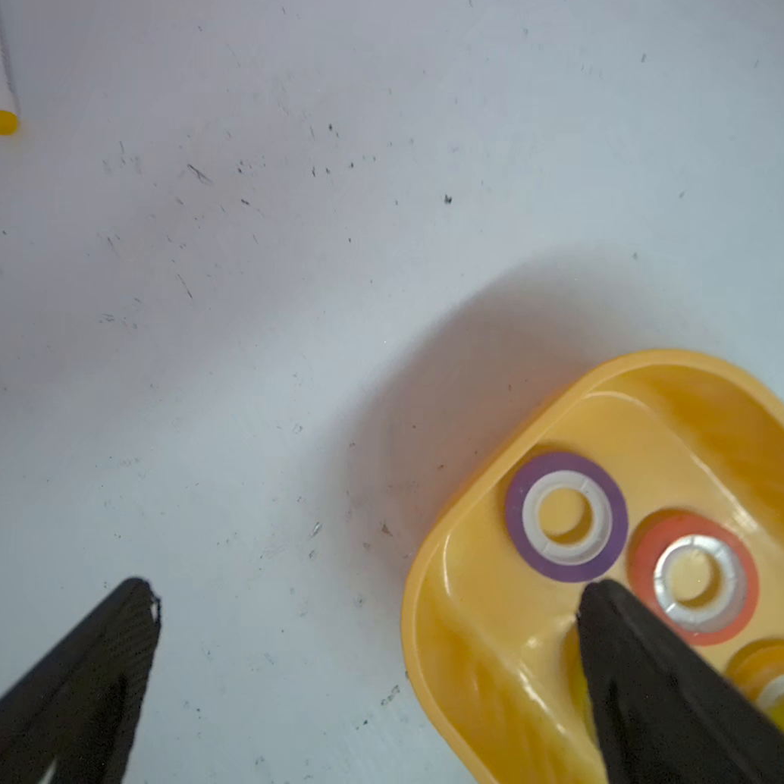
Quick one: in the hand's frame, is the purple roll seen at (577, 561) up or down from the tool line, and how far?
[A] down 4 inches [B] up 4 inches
[A] down 4 inches
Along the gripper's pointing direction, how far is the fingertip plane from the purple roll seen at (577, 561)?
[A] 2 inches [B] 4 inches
[B] 4 inches
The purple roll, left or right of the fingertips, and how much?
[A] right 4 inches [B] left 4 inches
[A] right 4 inches
